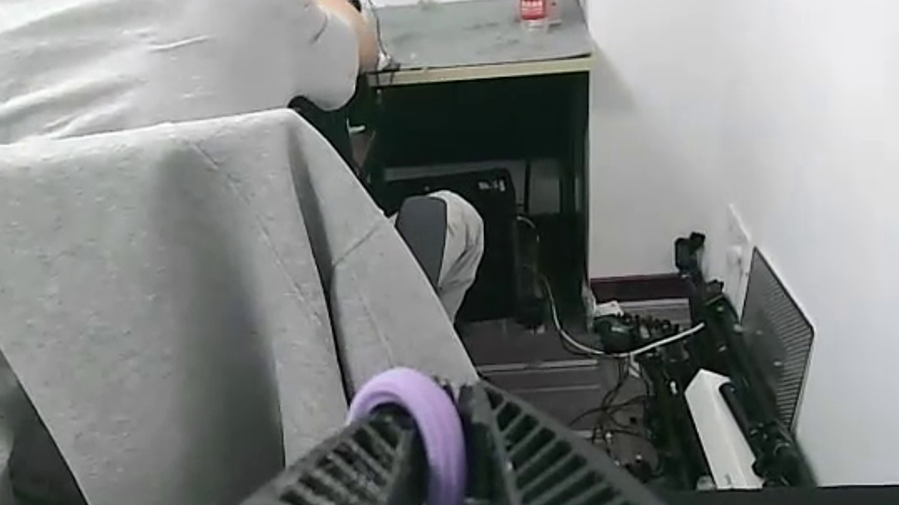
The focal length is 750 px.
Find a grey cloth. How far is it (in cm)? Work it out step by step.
Position in the image: (179, 305)
Endpoints: (16, 373), (362, 193)
Apparent span = √((362 − 16)² + (373 − 193)²) = 390 px
Real span ≈ 30.7 cm
Distance from the camera = focal length × real span / apparent span = 750 × 30.7 / 390 = 59.0 cm
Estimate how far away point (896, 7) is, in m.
0.894
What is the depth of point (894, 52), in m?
0.905
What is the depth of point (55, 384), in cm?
59.7
